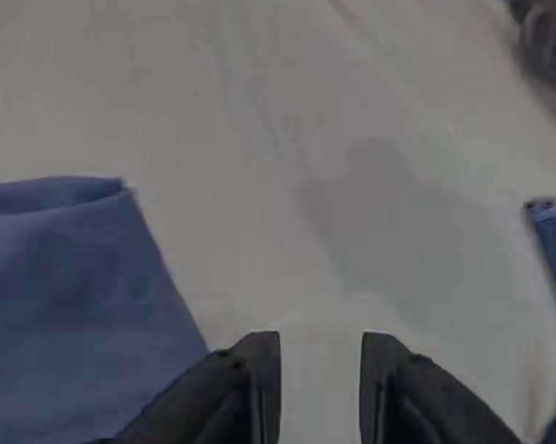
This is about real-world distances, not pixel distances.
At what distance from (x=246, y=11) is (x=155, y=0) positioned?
0.078 m

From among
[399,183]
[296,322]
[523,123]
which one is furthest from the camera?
[523,123]

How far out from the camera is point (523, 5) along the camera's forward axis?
566 mm

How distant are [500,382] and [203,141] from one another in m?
0.273

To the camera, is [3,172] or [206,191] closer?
[3,172]

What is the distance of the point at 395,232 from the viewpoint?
0.916 feet

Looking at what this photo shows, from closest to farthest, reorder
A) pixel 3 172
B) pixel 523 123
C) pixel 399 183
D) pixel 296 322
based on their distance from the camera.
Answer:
pixel 3 172 < pixel 296 322 < pixel 399 183 < pixel 523 123

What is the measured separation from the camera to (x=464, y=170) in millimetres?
343

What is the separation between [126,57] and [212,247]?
0.134 metres

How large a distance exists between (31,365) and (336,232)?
186 millimetres

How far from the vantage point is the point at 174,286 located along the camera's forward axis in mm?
196

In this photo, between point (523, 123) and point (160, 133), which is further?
point (523, 123)

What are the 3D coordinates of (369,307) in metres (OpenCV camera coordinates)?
(0.055, 0.054, 0.247)

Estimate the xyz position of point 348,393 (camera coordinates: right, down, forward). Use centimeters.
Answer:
(3.7, 9.7, 21.8)

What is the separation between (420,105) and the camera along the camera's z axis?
13.91 inches

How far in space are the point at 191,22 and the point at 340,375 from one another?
25.8cm

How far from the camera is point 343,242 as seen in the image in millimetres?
259

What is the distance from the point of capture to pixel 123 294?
18.1 centimetres

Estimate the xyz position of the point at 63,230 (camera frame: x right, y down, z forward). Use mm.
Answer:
(-101, 7, 179)

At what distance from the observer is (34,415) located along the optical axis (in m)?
0.141

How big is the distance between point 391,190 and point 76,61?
23.3 cm

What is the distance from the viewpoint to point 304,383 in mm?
210

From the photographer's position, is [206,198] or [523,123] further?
[523,123]
